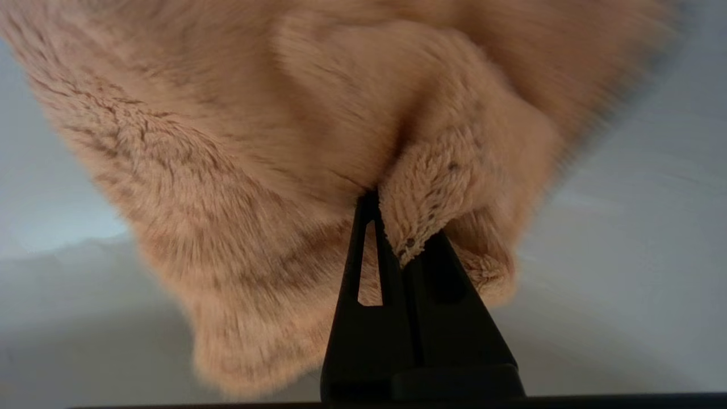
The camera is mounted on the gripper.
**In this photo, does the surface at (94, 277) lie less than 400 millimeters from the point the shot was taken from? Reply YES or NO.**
YES

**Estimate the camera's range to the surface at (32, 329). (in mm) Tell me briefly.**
165 millimeters, roughly.

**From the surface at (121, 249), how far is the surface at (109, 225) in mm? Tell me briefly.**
Estimated: 11 millimeters.

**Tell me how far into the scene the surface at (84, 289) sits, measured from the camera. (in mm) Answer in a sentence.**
The camera is 162 millimeters from the surface at (84, 289).

